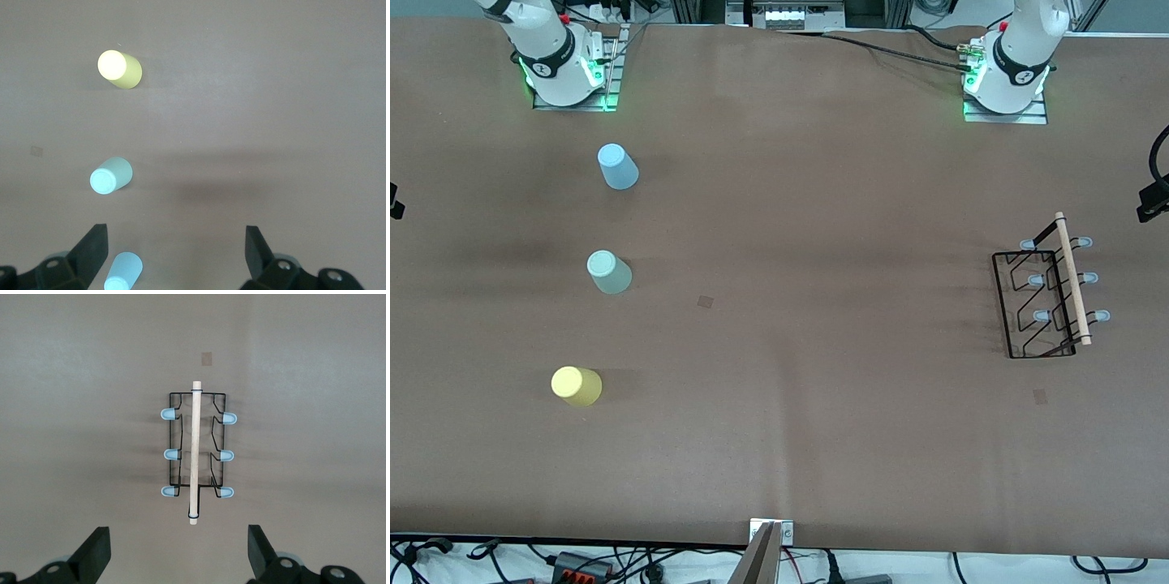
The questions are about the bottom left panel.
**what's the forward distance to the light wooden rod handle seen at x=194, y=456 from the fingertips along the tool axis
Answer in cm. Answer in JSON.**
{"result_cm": 24.8}

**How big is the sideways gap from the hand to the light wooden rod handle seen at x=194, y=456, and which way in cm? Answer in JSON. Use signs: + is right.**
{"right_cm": 0.9}

